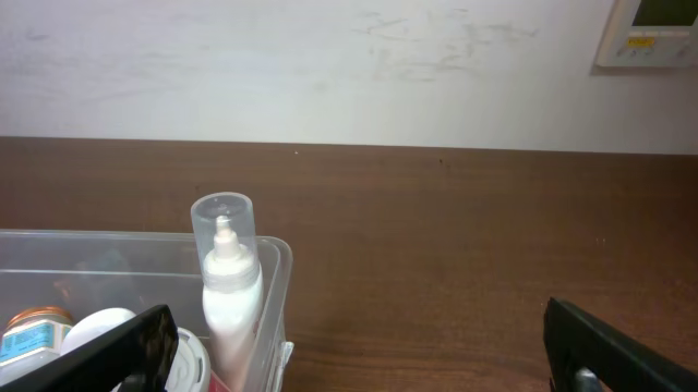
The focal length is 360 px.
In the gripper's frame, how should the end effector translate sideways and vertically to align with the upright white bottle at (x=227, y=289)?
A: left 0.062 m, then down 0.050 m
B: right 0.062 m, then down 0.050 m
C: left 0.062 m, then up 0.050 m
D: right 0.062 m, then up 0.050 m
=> A
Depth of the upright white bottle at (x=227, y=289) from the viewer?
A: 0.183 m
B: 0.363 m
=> A
